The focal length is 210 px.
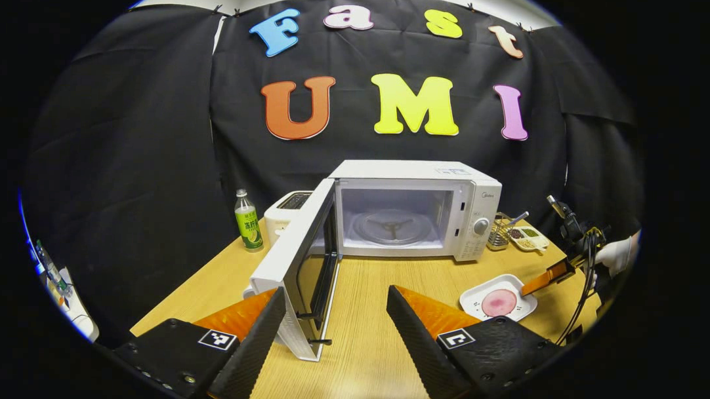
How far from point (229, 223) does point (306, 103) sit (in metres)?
0.692

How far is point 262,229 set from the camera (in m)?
0.665

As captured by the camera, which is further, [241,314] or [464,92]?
[464,92]

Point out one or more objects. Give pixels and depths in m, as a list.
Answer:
- door-open microwave (411, 209): 0.671 m

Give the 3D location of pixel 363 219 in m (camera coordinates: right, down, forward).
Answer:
(0.026, 0.071, 0.638)

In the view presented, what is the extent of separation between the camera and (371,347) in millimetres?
264

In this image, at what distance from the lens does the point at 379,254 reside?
20.76 inches

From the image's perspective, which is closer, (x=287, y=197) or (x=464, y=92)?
(x=287, y=197)

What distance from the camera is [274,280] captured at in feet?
0.472

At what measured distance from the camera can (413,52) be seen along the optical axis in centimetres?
65.5

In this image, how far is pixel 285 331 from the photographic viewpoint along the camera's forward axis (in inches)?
6.84

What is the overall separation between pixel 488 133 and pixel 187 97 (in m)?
1.259

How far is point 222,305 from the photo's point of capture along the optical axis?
1.058 feet

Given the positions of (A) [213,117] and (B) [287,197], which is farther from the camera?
(A) [213,117]

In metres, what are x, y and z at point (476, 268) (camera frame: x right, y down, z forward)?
(0.321, 0.202, 0.455)

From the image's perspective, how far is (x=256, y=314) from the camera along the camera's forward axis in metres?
0.096

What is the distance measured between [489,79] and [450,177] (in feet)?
2.339

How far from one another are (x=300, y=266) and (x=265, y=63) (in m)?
0.926
